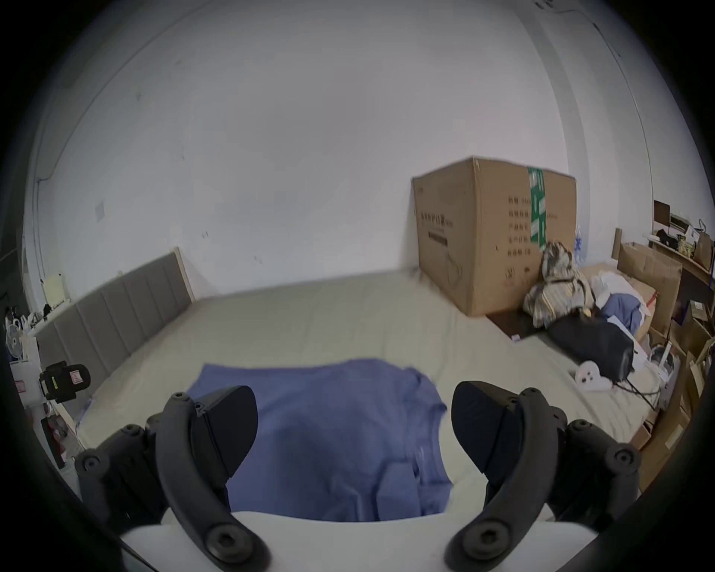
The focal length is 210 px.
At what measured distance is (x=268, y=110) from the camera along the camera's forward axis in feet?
2.712

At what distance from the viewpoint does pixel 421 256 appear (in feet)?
3.675

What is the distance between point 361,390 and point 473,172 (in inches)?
24.63

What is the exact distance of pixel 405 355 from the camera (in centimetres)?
52.3

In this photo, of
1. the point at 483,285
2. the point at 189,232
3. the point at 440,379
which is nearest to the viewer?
the point at 440,379

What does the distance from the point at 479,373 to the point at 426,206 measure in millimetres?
763

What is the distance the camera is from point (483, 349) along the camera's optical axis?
0.488 meters

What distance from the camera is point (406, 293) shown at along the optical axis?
2.866 ft

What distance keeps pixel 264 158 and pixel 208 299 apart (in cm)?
92.5

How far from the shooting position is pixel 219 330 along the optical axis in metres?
0.750

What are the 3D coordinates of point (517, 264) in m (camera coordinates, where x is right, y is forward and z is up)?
(0.528, 0.570, 0.072)

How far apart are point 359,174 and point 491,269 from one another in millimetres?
795

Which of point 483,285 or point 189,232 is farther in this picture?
point 189,232

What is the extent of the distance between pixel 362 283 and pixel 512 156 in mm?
1277

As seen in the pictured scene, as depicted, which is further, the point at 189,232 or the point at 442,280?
the point at 189,232

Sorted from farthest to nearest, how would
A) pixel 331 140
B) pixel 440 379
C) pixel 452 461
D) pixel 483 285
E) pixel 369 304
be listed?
pixel 331 140, pixel 369 304, pixel 483 285, pixel 440 379, pixel 452 461

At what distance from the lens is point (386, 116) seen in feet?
2.895

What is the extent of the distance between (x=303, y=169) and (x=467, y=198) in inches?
32.66

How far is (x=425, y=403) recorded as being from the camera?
0.364 meters

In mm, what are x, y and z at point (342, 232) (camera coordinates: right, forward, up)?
(-82, 1115, 290)

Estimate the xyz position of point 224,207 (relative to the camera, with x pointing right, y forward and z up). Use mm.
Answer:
(-773, 1018, 459)

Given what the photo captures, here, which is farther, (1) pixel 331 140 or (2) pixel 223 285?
(2) pixel 223 285

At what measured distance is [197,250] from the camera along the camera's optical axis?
1.092m
